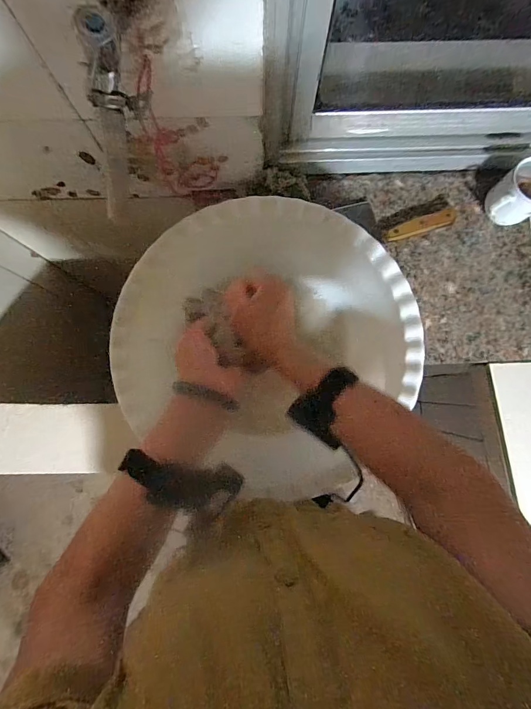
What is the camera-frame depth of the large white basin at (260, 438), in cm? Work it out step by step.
Opposite edges: (108, 348), (424, 348)
Actual size parallel to the image plane ≈ 45.0 cm
Size in pixels = 424 − 108 = 316 px
Focal length ≈ 360 px
Distance from the camera = focal length × actual size ÷ size in pixels = 360 × 45.0 ÷ 316 = 51.3 cm
